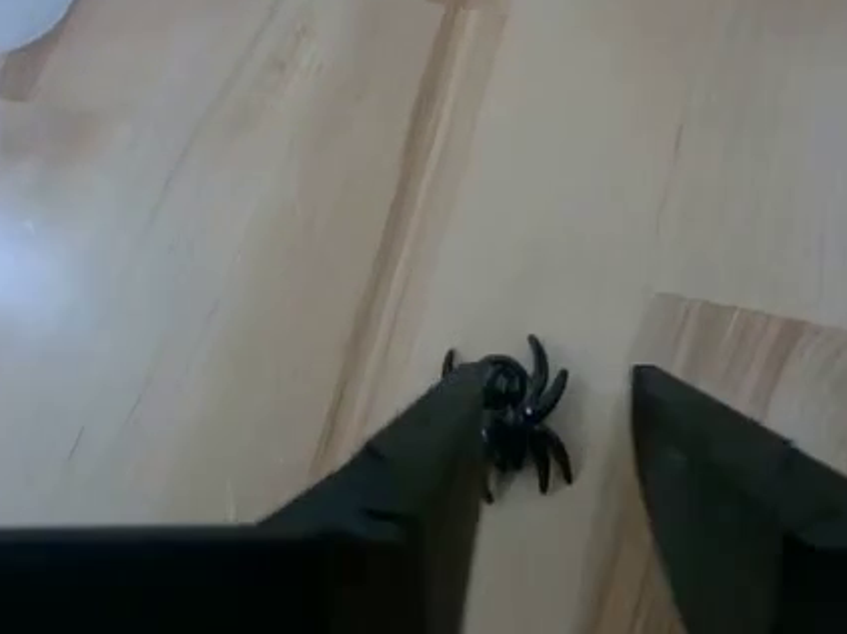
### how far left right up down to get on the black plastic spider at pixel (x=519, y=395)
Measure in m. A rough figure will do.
0.01 to the left, then 0.01 down

